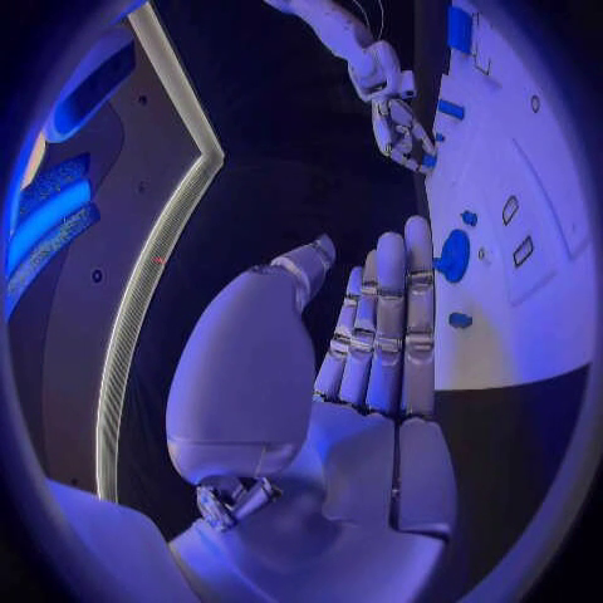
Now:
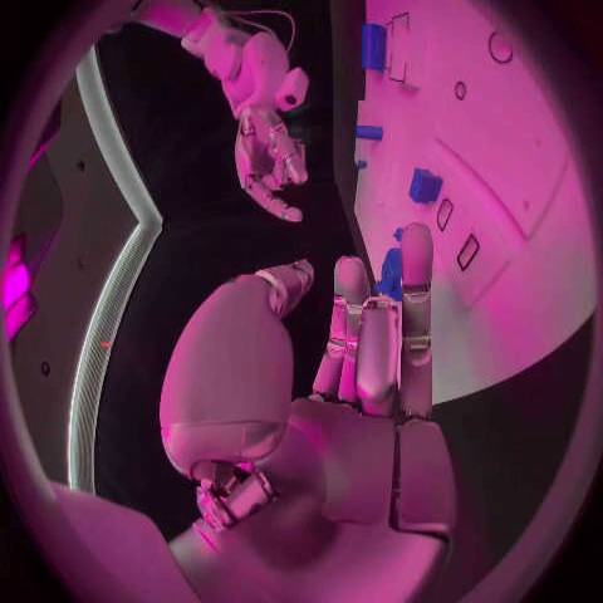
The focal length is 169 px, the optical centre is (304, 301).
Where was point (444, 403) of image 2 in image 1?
[474, 389]
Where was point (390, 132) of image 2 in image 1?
[470, 115]
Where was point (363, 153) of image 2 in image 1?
[442, 127]
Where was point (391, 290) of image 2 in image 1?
[447, 270]
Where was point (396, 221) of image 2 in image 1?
[465, 202]
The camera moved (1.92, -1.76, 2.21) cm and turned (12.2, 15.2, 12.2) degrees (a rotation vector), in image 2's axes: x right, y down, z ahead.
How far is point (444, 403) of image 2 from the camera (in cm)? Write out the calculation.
Match in image 1: (474, 389)
Lens distortion: too large to triangulate
Estimated depth ≈ 12.7 cm
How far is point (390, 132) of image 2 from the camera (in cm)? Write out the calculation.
Match in image 1: (470, 115)
Lens distortion: too large to triangulate
Estimated depth ≈ 17.2 cm
